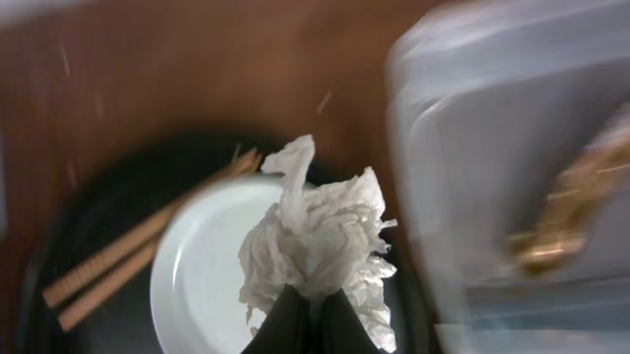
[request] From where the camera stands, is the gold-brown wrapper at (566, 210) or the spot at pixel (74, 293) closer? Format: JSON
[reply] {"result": "gold-brown wrapper at (566, 210)"}
